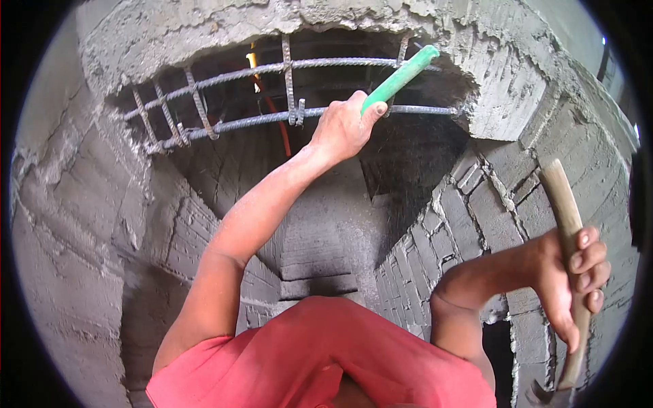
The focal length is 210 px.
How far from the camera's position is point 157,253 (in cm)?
36.8

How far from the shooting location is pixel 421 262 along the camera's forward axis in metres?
1.297

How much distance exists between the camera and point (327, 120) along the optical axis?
30.6 cm

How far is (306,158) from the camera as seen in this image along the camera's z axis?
0.304 m

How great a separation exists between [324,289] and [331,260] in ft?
1.446

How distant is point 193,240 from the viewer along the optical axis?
0.550 meters

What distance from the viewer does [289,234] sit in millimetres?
2589

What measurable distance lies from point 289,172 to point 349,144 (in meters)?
0.099

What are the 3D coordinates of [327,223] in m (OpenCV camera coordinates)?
(-0.008, 0.332, 2.915)

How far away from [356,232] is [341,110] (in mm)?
2693

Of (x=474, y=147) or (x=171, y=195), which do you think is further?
(x=474, y=147)

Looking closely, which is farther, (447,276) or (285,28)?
(447,276)

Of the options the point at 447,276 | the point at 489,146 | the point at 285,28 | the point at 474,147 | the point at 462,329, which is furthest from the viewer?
the point at 474,147

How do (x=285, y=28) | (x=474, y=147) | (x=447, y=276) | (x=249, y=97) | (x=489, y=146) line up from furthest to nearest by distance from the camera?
1. (x=249, y=97)
2. (x=474, y=147)
3. (x=489, y=146)
4. (x=447, y=276)
5. (x=285, y=28)

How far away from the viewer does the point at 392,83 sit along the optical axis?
26.6 centimetres

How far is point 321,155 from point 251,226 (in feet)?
0.491

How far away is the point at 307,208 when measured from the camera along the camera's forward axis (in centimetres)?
315.6

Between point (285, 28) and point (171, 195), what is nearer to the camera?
point (285, 28)

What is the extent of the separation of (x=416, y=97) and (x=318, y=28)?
608 mm

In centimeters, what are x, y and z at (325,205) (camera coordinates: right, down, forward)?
(-5.1, 8.6, 321.1)

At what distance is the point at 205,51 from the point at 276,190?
0.794 feet

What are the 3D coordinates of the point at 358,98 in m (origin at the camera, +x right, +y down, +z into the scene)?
(0.047, -0.158, 0.293)

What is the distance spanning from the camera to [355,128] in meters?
0.292
